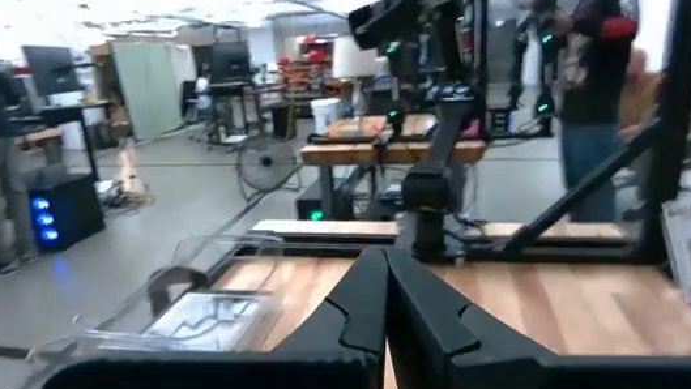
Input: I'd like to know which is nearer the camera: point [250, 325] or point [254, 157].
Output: point [250, 325]
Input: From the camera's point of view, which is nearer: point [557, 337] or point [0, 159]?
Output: point [557, 337]
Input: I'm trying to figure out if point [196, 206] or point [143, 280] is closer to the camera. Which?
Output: point [143, 280]
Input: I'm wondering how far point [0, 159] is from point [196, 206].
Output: 1.52 m
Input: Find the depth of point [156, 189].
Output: 4.54 m
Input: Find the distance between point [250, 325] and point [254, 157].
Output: 3.76 m
